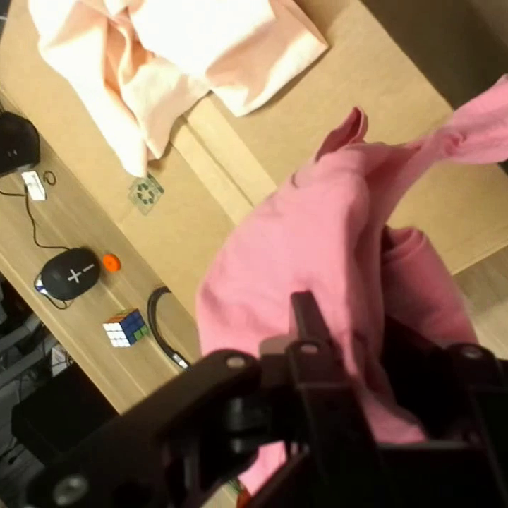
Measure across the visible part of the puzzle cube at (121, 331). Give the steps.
True size ≈ 8.4 cm
Edge pixels: (109, 338), (143, 320)
Size in pixels = √((143 - 109)² + (338 - 320)²) = 38 px
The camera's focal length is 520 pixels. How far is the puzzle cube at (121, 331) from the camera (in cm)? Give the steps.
Depth = focal length × true size / size in pixels = 520 × 8.4 / 38 = 114.9 cm
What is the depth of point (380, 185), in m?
0.156
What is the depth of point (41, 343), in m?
3.162
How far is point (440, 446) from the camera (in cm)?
9.3
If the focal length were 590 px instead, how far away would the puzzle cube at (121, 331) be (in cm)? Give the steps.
Depth = focal length × true size / size in pixels = 590 × 8.4 / 38 = 130.4 cm
